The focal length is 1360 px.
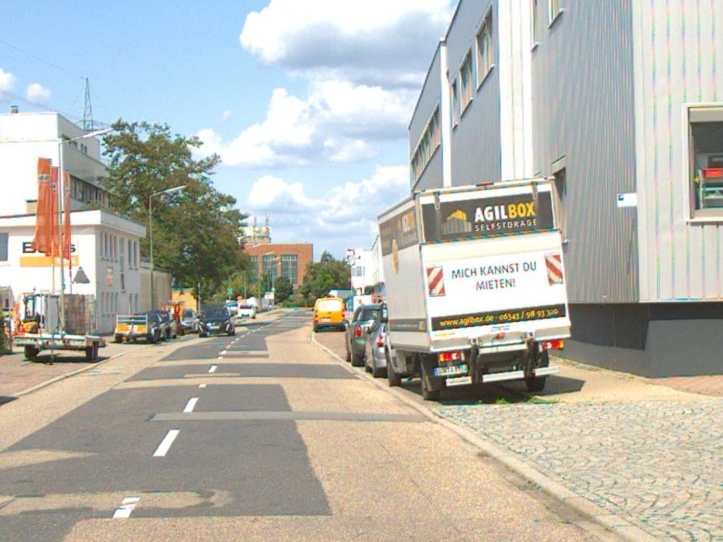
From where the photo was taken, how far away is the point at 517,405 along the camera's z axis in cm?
2022

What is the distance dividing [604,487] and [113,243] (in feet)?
215

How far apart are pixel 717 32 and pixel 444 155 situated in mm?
30288

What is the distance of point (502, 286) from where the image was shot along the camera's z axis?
844 inches

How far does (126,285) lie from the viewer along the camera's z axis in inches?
3111

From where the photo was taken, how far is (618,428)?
15.8m

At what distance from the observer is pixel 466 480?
12.5 metres

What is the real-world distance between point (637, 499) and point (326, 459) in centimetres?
382

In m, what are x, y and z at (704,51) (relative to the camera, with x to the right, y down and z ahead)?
(5.76, -3.50, 23.30)

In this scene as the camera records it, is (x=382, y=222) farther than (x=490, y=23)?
No

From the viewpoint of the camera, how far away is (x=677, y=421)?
16.1m

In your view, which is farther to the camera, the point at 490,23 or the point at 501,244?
the point at 490,23

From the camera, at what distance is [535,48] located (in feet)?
112

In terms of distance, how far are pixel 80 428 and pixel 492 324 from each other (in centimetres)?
697

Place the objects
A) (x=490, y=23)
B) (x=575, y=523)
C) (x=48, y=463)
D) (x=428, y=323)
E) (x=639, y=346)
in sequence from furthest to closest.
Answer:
(x=490, y=23), (x=639, y=346), (x=428, y=323), (x=48, y=463), (x=575, y=523)

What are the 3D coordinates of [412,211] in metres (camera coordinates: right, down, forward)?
(0.82, -0.91, 22.00)

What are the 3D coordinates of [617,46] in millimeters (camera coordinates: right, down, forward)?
(4562, -3814, 24684)

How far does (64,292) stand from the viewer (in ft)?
193

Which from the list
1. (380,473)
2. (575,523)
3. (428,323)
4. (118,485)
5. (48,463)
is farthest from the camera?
(428,323)

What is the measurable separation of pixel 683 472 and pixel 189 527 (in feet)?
15.5

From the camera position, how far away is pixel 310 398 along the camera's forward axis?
23.0m

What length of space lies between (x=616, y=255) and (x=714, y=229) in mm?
2378

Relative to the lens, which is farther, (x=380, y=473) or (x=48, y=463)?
(x=48, y=463)
